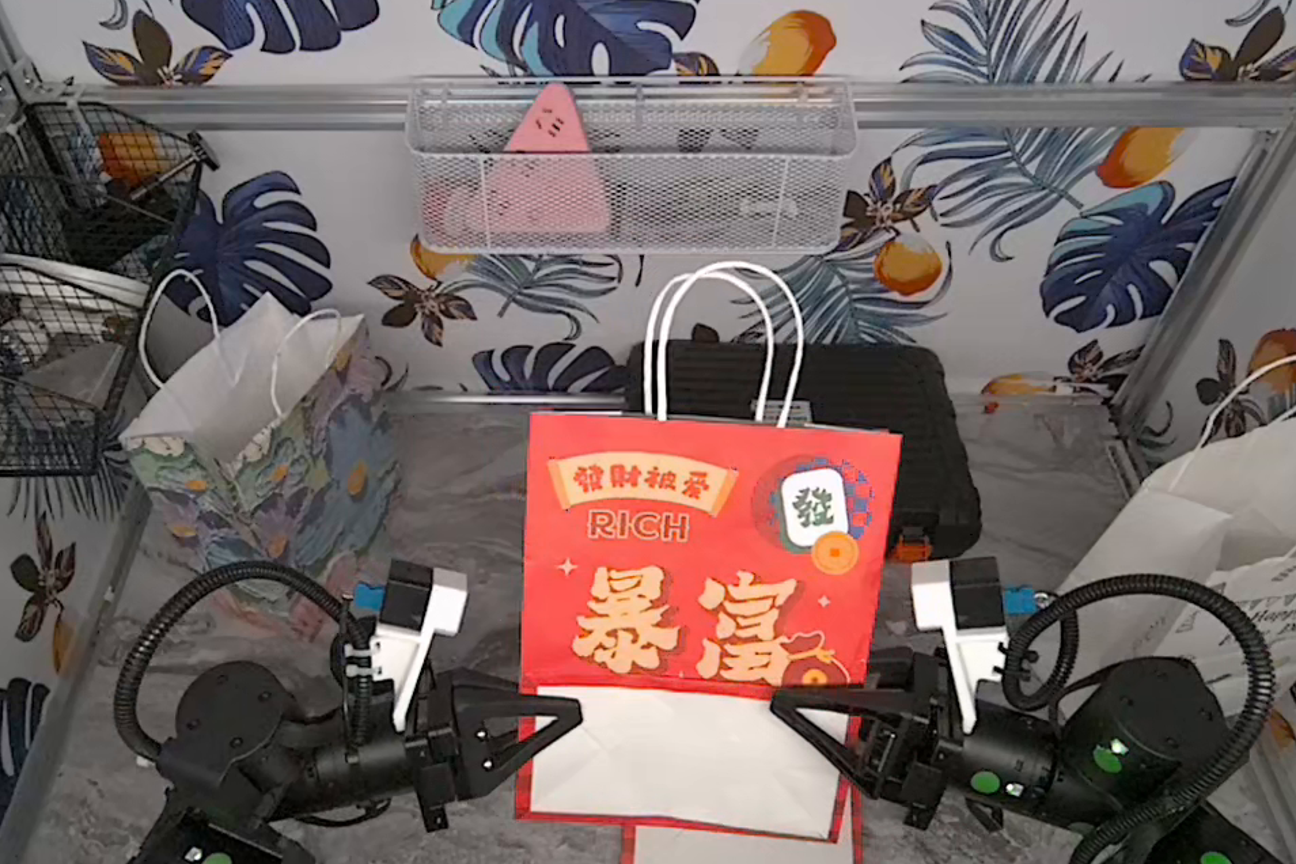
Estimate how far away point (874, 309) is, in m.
1.18
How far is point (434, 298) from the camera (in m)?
1.17
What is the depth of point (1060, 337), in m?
1.21
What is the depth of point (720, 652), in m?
0.61
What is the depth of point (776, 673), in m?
0.61
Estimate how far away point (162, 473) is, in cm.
87.4
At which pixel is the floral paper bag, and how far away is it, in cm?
(273, 424), 85.7 cm
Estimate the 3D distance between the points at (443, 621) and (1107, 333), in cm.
97.8
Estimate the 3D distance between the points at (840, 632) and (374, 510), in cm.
61.8
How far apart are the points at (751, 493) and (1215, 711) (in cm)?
25.6
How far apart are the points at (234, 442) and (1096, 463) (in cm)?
95.5
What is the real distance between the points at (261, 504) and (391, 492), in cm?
24.2
